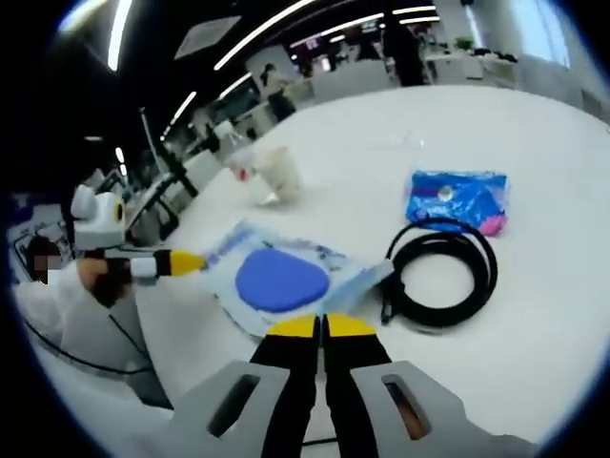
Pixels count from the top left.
The bottle at column 238, row 157: less than 60 cm from camera?
Answer: Yes.
quick q: the pack at column 281, row 281 under 10 cm from the cam?
Answer: No.
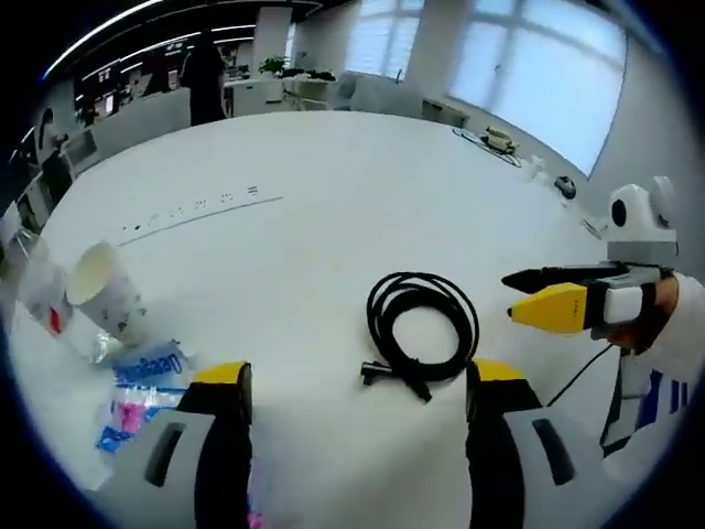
The white round table at column 331, row 187: less than 20 cm from camera?
Answer: No.
quick q: pixel column 414, row 326 under 10 cm from the cam?
Answer: No.
